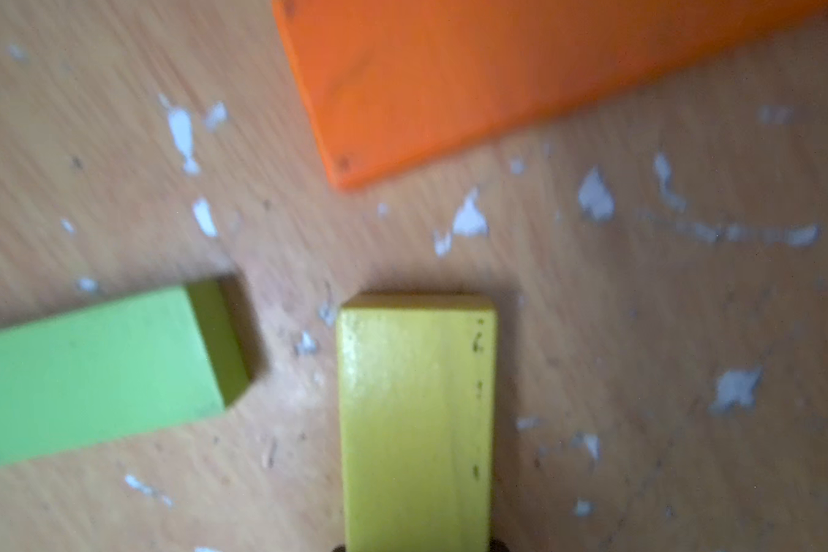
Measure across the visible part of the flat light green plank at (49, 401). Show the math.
Real size ~ 2.5 cm
Opposite edges: (30, 323), (62, 451)
Apparent size = sqrt((62 - 30)**2 + (451 - 323)**2) = 132 px
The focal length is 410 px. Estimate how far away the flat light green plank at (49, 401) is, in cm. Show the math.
Distance = focal length * real size / apparent size = 410 * 2.5 / 132 = 7.8 cm
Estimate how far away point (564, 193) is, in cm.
8.2
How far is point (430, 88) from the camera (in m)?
0.068
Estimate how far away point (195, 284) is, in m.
0.080
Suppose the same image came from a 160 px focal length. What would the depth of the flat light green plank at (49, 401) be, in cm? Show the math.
Distance = focal length * real size / apparent size = 160 * 2.5 / 132 = 3.0 cm
